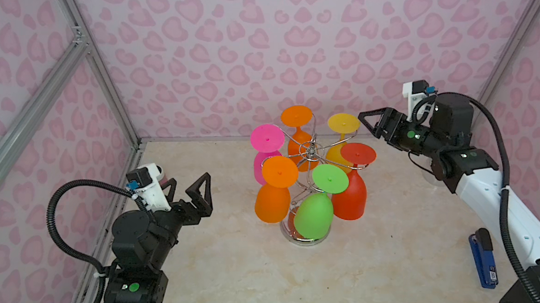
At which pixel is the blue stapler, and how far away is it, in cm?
(480, 241), 92.6 cm
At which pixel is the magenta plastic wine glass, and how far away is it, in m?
(267, 140), 0.767 m
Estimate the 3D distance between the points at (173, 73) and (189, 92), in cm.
7.7
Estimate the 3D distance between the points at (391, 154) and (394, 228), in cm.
29.3
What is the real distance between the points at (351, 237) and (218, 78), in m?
0.627
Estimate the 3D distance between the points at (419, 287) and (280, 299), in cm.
35.9
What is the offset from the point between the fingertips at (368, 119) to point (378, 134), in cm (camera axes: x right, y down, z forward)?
0.0, 4.1, -8.6
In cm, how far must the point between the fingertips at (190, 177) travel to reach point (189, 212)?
10.4
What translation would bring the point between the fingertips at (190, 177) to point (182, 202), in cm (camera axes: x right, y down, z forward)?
1.1, 4.2, -9.8
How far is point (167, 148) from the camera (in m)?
1.225
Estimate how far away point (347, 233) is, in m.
0.992
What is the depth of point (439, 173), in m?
0.617
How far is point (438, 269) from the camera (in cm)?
92.9
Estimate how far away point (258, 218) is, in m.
0.822
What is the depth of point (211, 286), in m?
0.896
